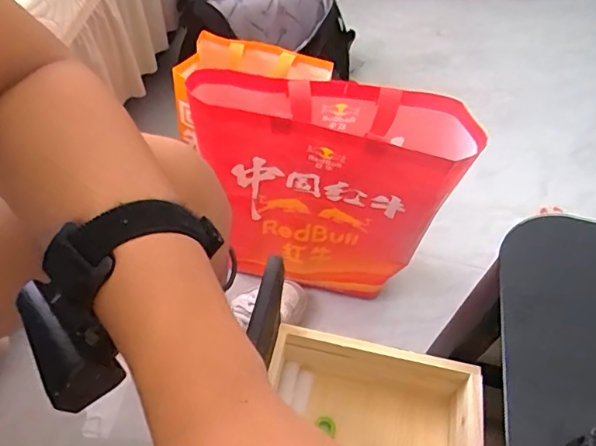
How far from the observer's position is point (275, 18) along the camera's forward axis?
1.145 m

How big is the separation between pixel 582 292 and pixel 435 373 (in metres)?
0.185

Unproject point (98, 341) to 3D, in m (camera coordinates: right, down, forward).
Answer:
(-0.098, 0.058, 0.243)

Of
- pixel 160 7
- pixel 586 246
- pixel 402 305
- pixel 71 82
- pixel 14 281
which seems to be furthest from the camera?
pixel 160 7

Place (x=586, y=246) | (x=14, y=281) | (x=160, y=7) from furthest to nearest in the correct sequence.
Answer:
(x=160, y=7)
(x=586, y=246)
(x=14, y=281)

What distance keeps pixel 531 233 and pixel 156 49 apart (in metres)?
0.865

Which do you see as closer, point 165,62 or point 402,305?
point 402,305

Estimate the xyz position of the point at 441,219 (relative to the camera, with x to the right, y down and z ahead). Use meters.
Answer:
(0.301, -0.007, 1.060)

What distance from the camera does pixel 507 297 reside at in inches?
23.02

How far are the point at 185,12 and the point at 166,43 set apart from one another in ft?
0.268

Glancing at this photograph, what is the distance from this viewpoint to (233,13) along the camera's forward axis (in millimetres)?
1102

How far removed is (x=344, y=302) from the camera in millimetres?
924

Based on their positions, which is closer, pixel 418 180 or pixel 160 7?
pixel 418 180

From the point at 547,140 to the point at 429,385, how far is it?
30.34 inches

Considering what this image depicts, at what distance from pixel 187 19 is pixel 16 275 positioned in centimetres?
93.0

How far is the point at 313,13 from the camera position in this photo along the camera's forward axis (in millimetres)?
1180

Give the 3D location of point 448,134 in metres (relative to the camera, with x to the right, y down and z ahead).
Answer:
(0.184, -0.109, 0.618)

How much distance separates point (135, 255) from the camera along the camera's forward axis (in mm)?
219

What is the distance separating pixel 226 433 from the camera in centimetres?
17.5

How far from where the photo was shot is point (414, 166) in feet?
1.877

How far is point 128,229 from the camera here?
22.2 centimetres

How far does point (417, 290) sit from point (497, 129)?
488mm

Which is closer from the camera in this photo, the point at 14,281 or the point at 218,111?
the point at 14,281
